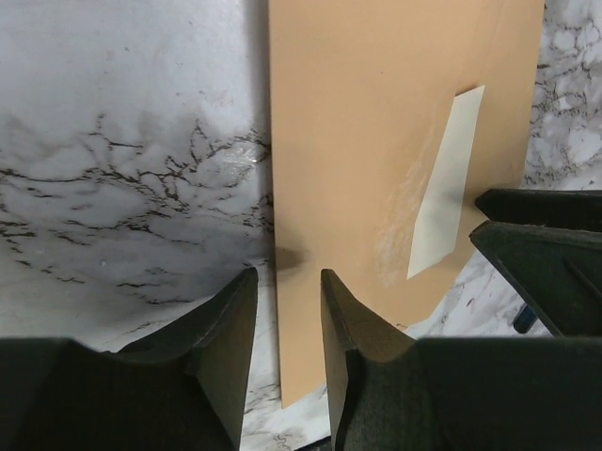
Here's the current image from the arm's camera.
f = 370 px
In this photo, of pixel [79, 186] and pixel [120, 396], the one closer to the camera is pixel [120, 396].
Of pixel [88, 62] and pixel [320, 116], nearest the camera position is pixel [88, 62].
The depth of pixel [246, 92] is 4.3 inches.
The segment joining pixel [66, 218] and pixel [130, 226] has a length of 0.7 inches.
